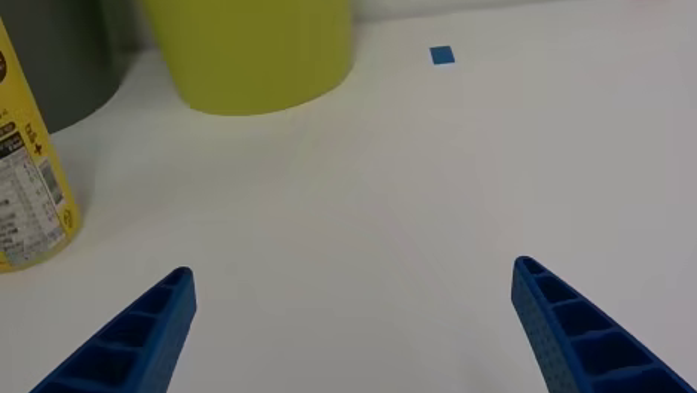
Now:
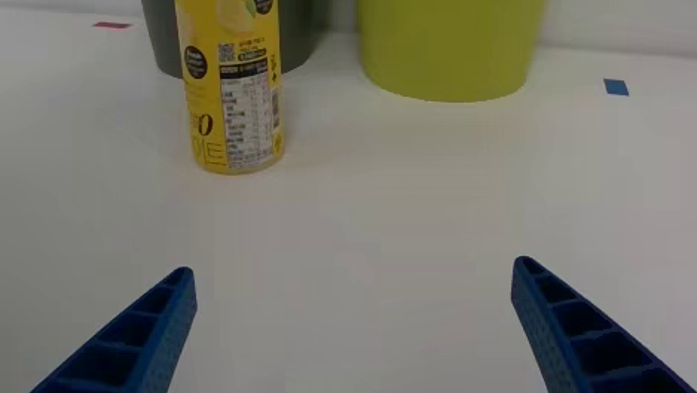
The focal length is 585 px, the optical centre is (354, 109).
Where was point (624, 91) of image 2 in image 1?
[450, 57]
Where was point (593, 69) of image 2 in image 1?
[418, 37]
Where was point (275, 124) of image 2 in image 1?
[57, 199]
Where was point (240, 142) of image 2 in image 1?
[14, 233]
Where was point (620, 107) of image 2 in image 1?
[447, 74]
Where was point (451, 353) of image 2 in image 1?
out of view
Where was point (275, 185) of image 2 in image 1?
[72, 270]
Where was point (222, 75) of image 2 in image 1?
out of view
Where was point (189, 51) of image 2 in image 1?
out of view
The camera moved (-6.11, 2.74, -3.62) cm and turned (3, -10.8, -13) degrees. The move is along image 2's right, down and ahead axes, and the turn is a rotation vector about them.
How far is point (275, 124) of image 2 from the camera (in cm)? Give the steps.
Same point in image 1: (57, 199)
Lens distortion: small
Without the rotation = (57, 199) rotated by (-3, 10.8, 13) degrees = (168, 170)
Shift in x = 168 - 275 = -107 px
Pixels from centre = 168 - 354 = -186 px
Depth = (focal length * move right - pixels from centre * move ahead) / shift = (585 * (-6.11) - (-186) * (-3.62)) / (-107) = (-3574.35 - 673.32) / (-107) = -4247.67 / (-107) = 39.7 cm
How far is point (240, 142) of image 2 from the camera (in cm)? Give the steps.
Same point in image 1: (14, 233)
Lens distortion: small
Without the rotation = (14, 233) rotated by (-3, 10.8, 13) degrees = (125, 191)
Shift in x = 125 - 240 = -115 px
Pixels from centre = 125 - 354 = -229 px
Depth = (focal length * move right - pixels from centre * move ahead) / shift = (585 * (-6.11) - (-229) * (-3.62)) / (-115) = (-3574.35 - 828.98) / (-115) = -4403.33 / (-115) = 38.3 cm
